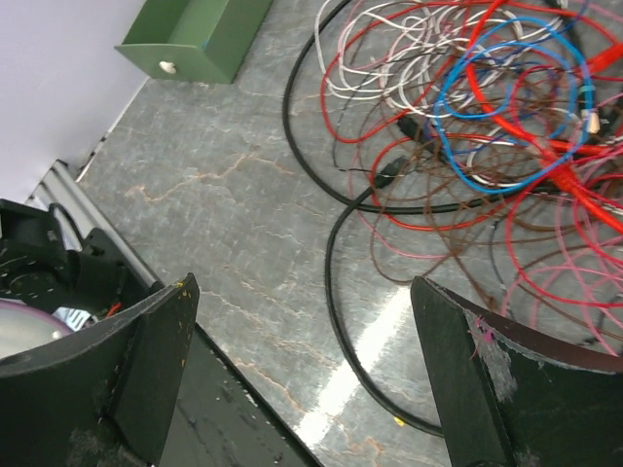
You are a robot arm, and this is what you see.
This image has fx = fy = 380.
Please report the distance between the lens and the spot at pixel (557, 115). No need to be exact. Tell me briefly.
It's roughly 29 cm from the lens.

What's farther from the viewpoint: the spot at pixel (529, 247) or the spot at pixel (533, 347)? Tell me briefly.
That would be the spot at pixel (529, 247).

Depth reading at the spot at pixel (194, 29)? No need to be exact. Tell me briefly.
The spot at pixel (194, 29) sits about 57 cm away.

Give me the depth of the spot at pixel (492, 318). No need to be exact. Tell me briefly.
The camera is 10 cm from the spot at pixel (492, 318).

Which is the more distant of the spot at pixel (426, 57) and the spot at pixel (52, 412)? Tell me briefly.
The spot at pixel (426, 57) sits farther back.

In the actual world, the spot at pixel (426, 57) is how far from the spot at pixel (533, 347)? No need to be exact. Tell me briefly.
Somewhere around 34 cm.

